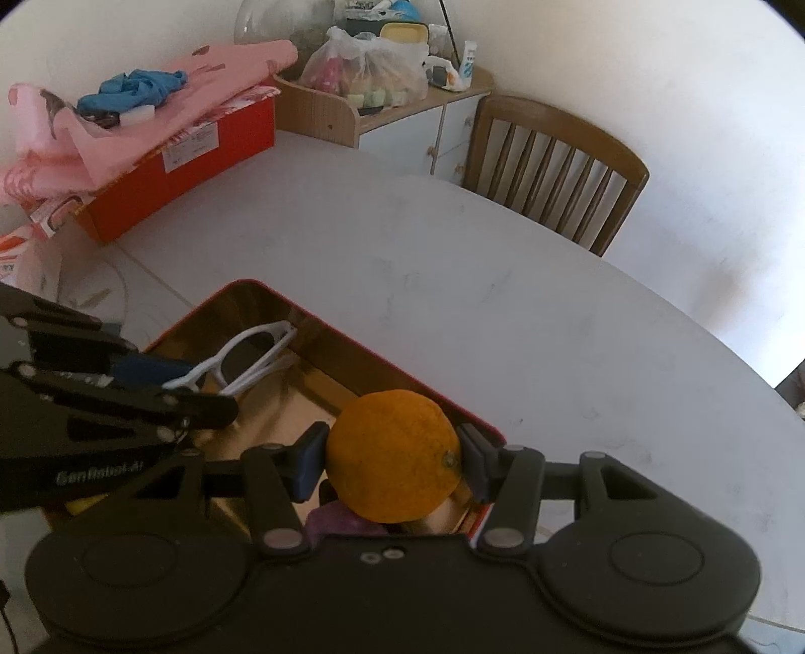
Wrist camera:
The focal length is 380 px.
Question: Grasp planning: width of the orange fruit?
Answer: 45mm

